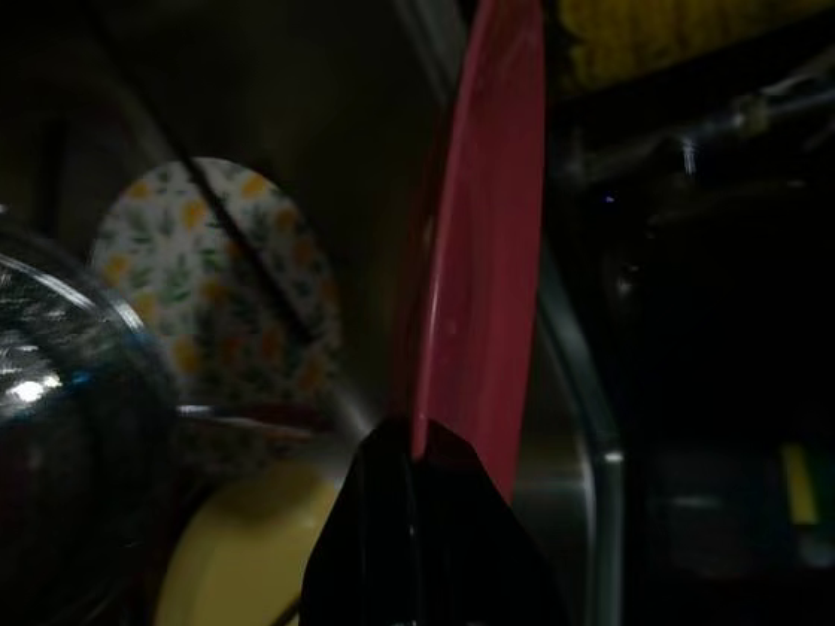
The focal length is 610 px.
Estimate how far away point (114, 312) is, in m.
0.219
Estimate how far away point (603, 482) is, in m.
0.472
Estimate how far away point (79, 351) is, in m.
0.218
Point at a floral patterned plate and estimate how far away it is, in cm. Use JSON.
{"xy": [164, 252], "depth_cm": 33.2}
